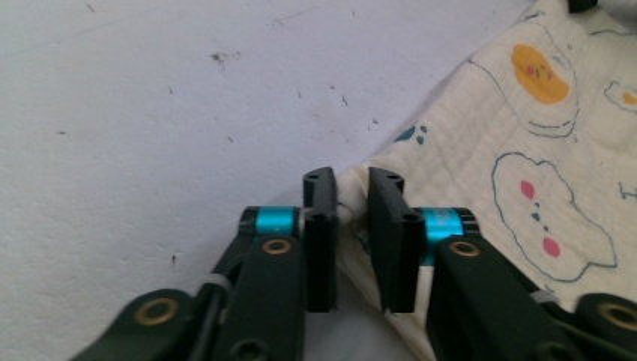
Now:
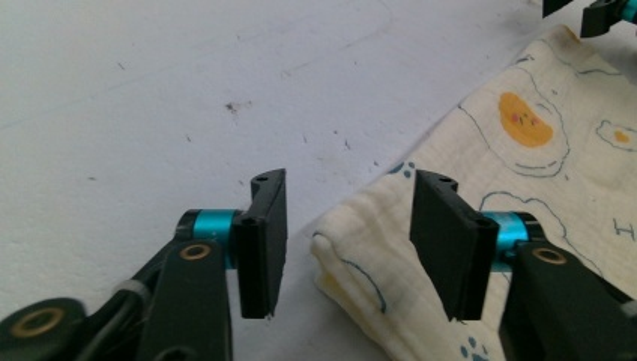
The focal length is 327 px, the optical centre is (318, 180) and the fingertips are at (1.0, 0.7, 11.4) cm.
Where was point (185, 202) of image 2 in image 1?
[170, 160]
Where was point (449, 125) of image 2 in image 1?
[461, 81]
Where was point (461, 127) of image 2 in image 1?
[475, 80]
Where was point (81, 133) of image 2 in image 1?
[47, 82]
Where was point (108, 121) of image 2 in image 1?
[79, 69]
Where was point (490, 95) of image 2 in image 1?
[502, 47]
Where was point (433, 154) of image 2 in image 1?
[445, 114]
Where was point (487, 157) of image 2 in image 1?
[504, 112]
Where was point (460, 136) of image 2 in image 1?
[475, 90]
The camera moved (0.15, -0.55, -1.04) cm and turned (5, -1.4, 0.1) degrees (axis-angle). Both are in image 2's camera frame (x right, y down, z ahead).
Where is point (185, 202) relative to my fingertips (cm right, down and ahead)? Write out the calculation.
Same point in image 1: (170, 160)
Lens distortion: small
With the camera's turn undone = (170, 160) rotated by (-5, 1.4, -0.1) degrees = (180, 189)
Disparity in y = 189 − 202 = -13 px
Pixels from centre = 189 − 180 = 9 px
Depth = (focal length × move down − pixels from centre × move ahead) / disparity = (327 × (-0.55) − 9 × (-1.04)) / (-13) = (-179.85 − (-9.36)) / (-13) = -170.49 / (-13) = 13.1 cm
Right of the camera = (x − centre x) × depth / focal length = (185 − 318) × 13.1 / 327 = -5.3 cm
Down from the camera = (y − centre y) × depth / focal length = (202 − 180) × 13.1 / 327 = 0.9 cm
From the fingertips = (right, down, depth) − fingertips = (-5.3, 0.9, 13.1) − (1.0, 0.7, 11.4) = (-6.3, 0.2, 1.7) cm
Between the fingers? no
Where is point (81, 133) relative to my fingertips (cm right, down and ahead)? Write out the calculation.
Same point in image 1: (47, 82)
Lens distortion: small
With the camera's turn undone = (47, 82) rotated by (-5, 1.4, -0.1) degrees = (66, 114)
Disparity in y = 114 − 133 = -19 px
Pixels from centre = 114 − 180 = -66 px
Depth = (focal length × move down − pixels from centre × move ahead) / disparity = (327 × (-0.55) − (-66) × (-1.04)) / (-19) = (-179.85 − 68.64) / (-19) = -248.49 / (-19) = 13.1 cm
Right of the camera = (x − centre x) × depth / focal length = (81 − 318) × 13.1 / 327 = -9.5 cm
Down from the camera = (y − centre y) × depth / focal length = (133 − 180) × 13.1 / 327 = -1.9 cm
From the fingertips = (right, down, depth) − fingertips = (-9.5, -1.9, 13.1) − (1.0, 0.7, 11.4) = (-10.5, -2.6, 1.7) cm
Between the fingers? no
